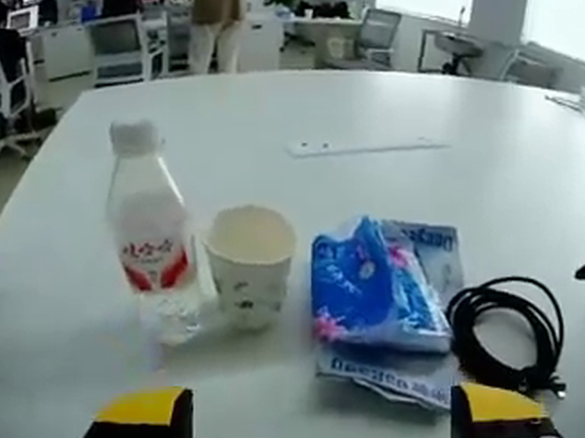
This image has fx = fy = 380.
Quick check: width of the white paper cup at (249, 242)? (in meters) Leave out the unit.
0.055

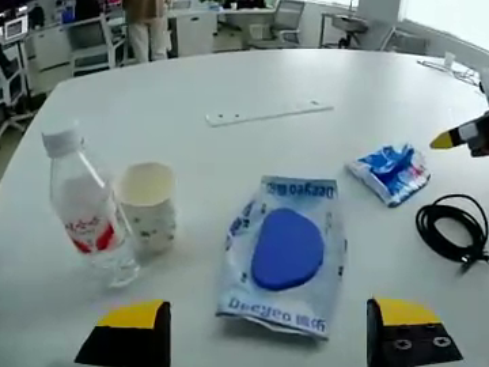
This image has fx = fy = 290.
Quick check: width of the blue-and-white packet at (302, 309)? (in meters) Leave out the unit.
0.129

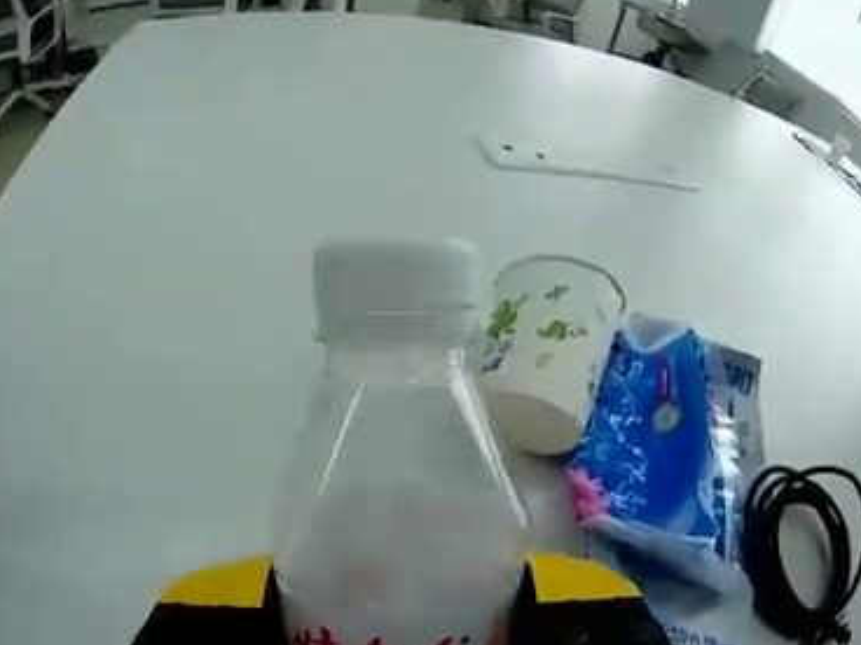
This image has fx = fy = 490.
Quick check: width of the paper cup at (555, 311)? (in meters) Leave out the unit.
0.053

